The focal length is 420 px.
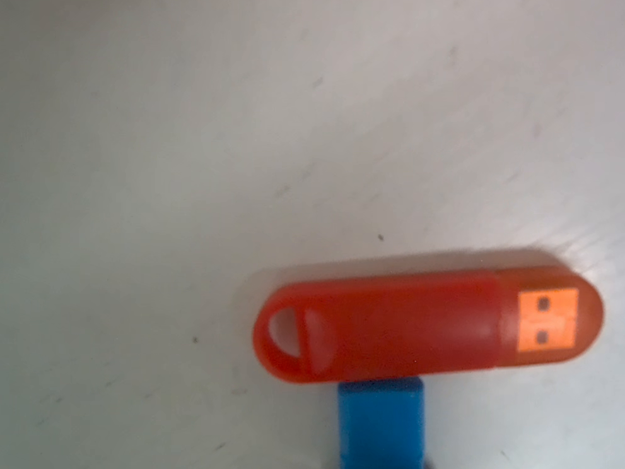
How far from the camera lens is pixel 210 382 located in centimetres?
8.7

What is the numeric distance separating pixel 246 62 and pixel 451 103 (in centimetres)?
3.3

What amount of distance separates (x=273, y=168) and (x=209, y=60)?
0.017 metres

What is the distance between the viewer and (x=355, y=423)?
0.257 ft

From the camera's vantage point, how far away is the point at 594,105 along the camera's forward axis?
0.207ft

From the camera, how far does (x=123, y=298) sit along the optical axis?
0.276ft

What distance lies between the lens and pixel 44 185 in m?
0.080

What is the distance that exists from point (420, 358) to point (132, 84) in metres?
0.063

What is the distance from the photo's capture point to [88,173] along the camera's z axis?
0.078 m

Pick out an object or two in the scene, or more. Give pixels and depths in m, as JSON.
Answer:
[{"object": "blue usb flash drive", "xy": [381, 446], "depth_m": 0.079}, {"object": "red drive", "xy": [416, 320], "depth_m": 0.071}]

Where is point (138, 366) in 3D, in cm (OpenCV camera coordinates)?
(-3.2, 2.4, 8.8)

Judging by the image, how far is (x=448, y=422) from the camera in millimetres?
84

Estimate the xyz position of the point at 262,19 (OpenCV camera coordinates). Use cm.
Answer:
(-0.7, -3.0, 6.8)

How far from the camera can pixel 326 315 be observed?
0.073 metres

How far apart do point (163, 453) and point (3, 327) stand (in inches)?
1.44
